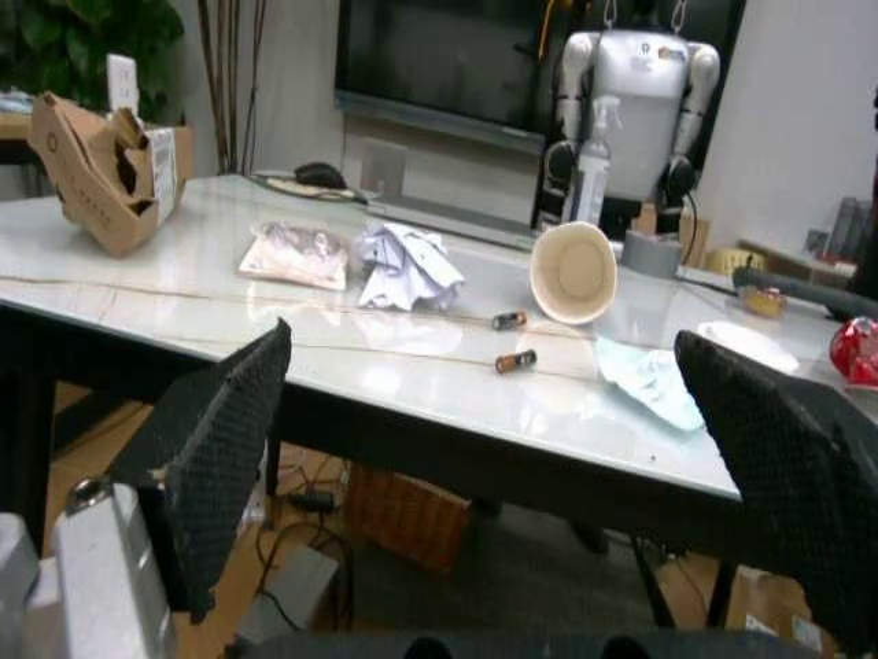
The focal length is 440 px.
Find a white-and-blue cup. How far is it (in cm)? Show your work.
Position in the image: (575, 272)
Endpoints: (530, 273), (616, 273)
Apparent size = 616 - 530 = 86 px
Physical size ≈ 9.0 cm
Depth = focal length * physical size / apparent size = 440 * 9.0 / 86 = 46.0 cm
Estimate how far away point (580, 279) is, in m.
0.48
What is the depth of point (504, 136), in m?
2.35
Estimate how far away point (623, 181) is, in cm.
103.6
